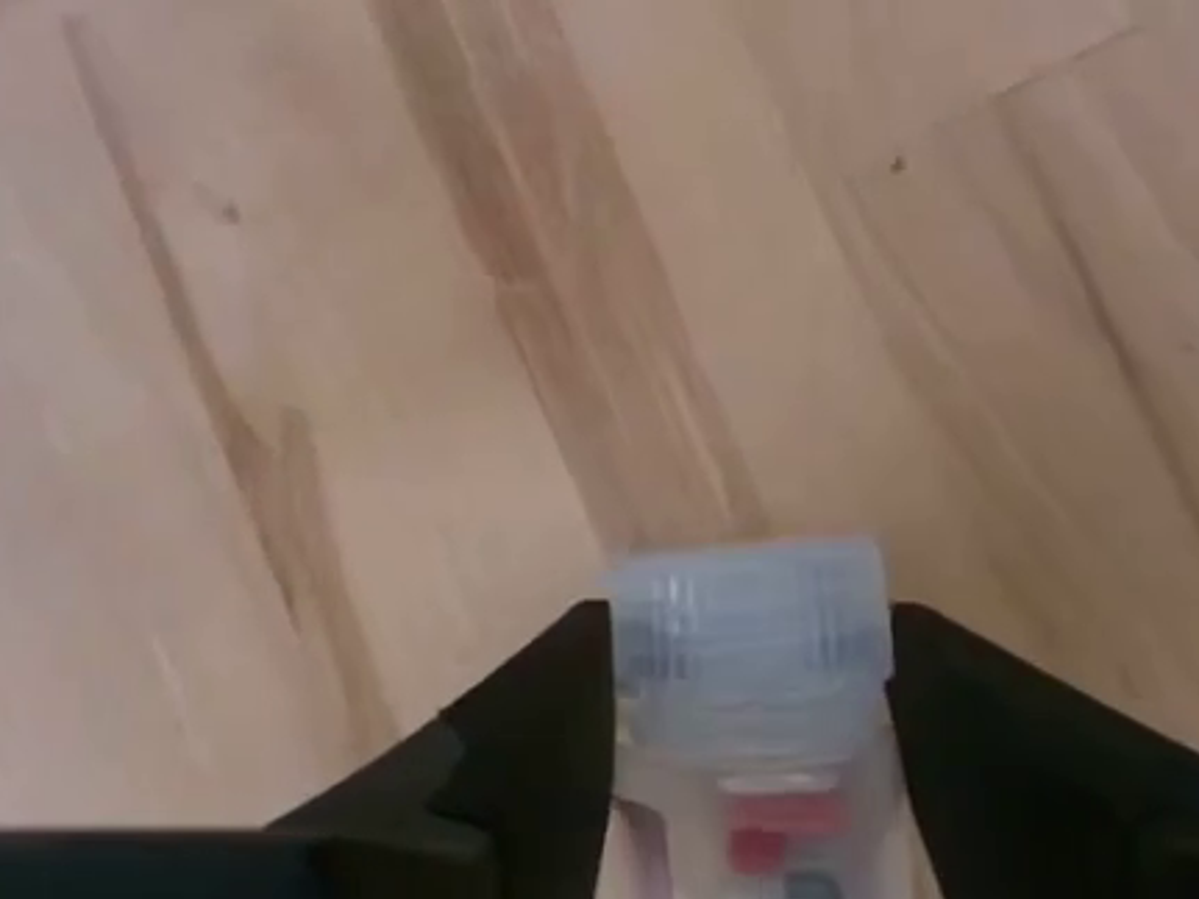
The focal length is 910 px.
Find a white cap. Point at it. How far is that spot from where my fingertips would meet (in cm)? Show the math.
Where the fingertips would meet: at (764, 654), depth ≈ 11.0 cm
White cap: at (749, 624), depth ≈ 10.7 cm
Ahead = object depth - fingertip depth = 10.7 - 11.0 = -0.3 cm
Right of the fingertips ≈ -0.2 cm
Down from the fingertips ≈ -0.4 cm
Total distance = √(ahead² + right² + down²) = √((-0.3)² + (-0.2)² + (-0.4)²) = 0.5 cm
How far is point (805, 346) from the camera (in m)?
0.12
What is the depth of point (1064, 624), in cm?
11.3
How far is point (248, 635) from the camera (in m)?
0.13
